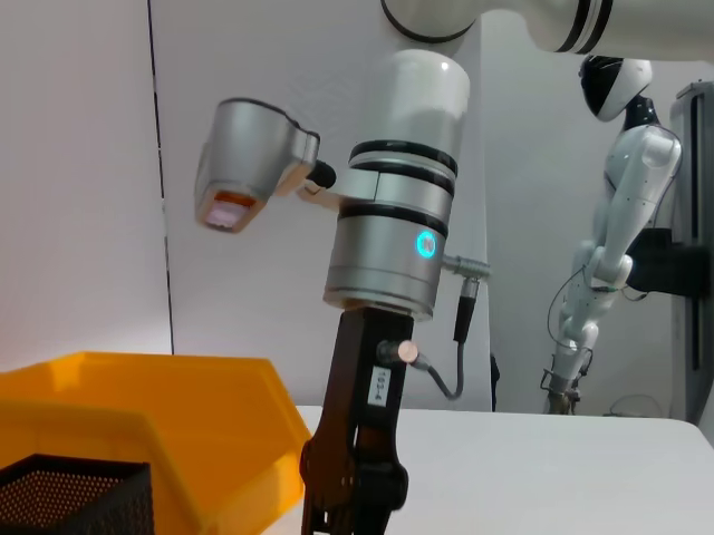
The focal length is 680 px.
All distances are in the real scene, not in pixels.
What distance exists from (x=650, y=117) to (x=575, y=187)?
737 millimetres

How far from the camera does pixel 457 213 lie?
804 mm

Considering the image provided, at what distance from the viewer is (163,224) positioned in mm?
866

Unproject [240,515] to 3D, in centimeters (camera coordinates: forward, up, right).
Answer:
(41.1, -14.7, -6.5)

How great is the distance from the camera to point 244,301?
0.86m

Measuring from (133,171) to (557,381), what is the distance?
1.43 meters

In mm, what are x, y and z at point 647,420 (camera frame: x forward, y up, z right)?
(688, -151, 299)

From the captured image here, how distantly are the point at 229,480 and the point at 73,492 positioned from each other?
158 millimetres

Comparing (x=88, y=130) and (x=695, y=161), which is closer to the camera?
(x=88, y=130)

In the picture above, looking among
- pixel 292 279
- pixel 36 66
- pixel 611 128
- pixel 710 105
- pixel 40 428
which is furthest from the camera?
pixel 611 128

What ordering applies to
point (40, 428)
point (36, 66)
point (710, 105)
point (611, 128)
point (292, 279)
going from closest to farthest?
point (40, 428)
point (36, 66)
point (292, 279)
point (710, 105)
point (611, 128)

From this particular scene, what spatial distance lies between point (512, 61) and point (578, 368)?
1282 millimetres

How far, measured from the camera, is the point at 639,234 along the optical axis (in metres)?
1.88

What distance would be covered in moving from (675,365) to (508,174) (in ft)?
3.30

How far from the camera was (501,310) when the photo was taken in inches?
105.75

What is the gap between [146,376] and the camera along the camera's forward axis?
54.3 centimetres

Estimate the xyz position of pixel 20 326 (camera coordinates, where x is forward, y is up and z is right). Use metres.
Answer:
(0.618, -0.050, -0.296)

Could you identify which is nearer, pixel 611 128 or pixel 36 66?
pixel 36 66

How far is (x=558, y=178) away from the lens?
263.0 cm

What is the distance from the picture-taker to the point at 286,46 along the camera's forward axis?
82.0 cm

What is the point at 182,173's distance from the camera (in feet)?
2.81

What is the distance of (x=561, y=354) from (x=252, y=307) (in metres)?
1.26
